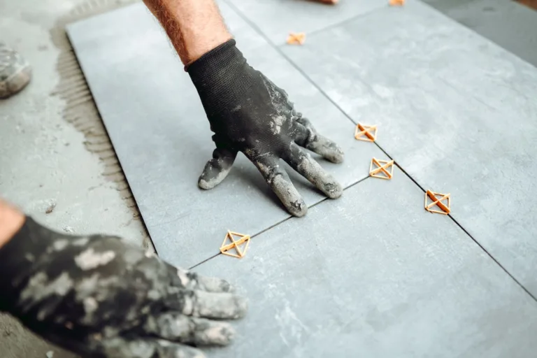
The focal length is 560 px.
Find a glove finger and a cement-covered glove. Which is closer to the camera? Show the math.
Glove finger: at (189, 329), depth ~ 53.2 cm
Cement-covered glove: at (258, 128), depth ~ 63.9 cm
Comparison: 53.2 < 63.9
Closer to the camera: glove finger
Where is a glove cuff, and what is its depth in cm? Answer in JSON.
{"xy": [216, 68], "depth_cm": 62.7}
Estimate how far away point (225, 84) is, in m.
0.630
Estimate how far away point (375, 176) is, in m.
0.675
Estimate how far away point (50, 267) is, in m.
0.487
